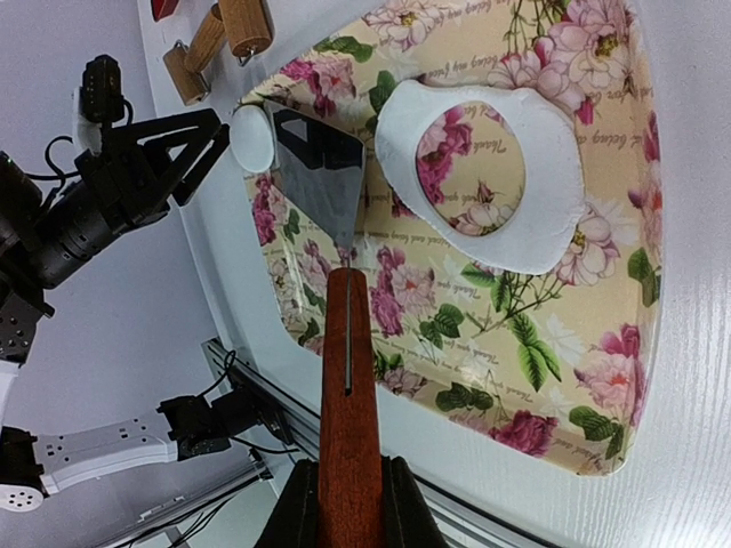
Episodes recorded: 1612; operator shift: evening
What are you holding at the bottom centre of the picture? A spatula-like tool's wooden handle
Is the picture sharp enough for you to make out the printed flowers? Yes, the printed flowers are clear enough to make out, though the image is a little grainy.
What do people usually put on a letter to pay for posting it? A postage stamp
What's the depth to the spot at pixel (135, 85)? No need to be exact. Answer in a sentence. The spot at pixel (135, 85) lies at roughly 575 millimeters from the camera.
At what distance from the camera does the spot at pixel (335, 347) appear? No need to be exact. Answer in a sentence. The spot at pixel (335, 347) is at a depth of 110 millimeters.
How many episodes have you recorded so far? 1612 episodes
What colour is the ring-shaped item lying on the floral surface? The ring-shaped item is white.
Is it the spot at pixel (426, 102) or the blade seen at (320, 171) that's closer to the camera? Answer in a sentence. Between the spot at pixel (426, 102) and the blade seen at (320, 171), the one closer to the camera is the spot at pixel (426, 102).
